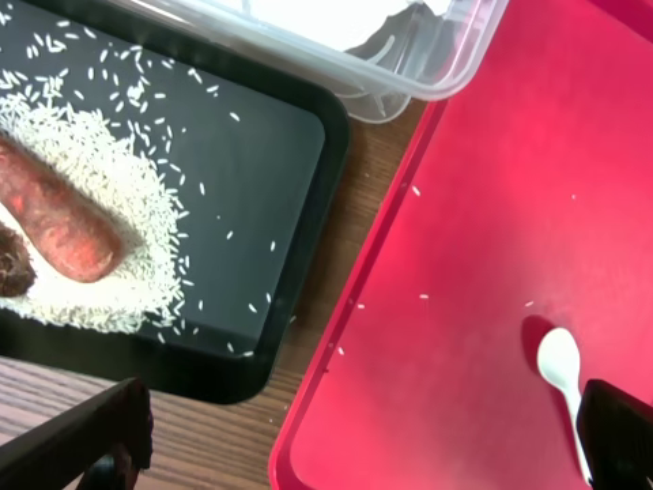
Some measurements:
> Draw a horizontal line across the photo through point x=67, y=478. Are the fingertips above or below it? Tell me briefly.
The fingertips appear above point x=67, y=478 in the photo.
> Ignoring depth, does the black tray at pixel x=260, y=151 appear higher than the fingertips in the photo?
Yes.
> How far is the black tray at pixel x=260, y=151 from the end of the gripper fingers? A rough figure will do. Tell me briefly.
It measures 20 centimeters.
